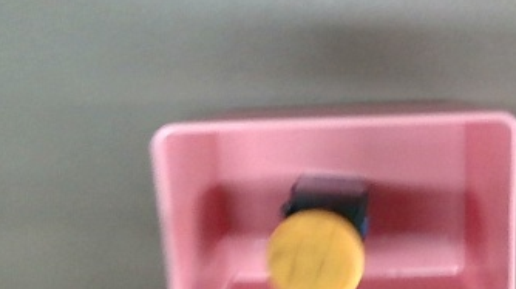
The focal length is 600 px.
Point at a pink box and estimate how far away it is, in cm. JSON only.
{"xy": [441, 170], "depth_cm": 30.9}
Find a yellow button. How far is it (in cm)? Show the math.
Position in the image: (317, 248)
Edge pixels: (268, 261), (363, 261)
Span in pixels = 363 - 268 = 95 px
Real span ~ 3.7 cm
Depth = focal length * real span / span in pixels = 600 * 3.7 / 95 = 23.4 cm
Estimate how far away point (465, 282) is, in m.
0.311
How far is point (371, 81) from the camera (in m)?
0.302
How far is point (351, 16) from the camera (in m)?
0.296
